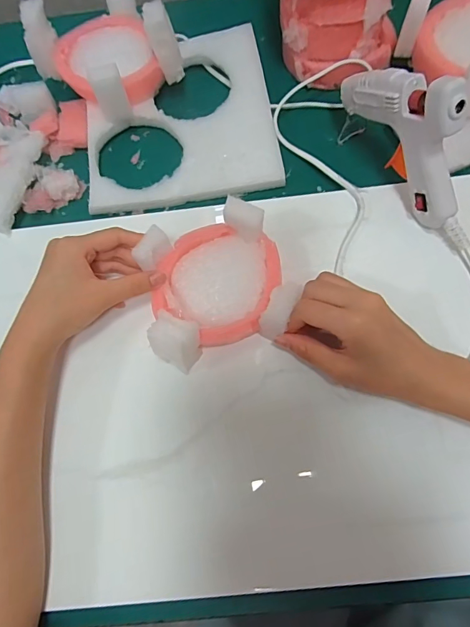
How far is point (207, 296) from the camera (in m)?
0.291
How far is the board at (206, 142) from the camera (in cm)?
40.3
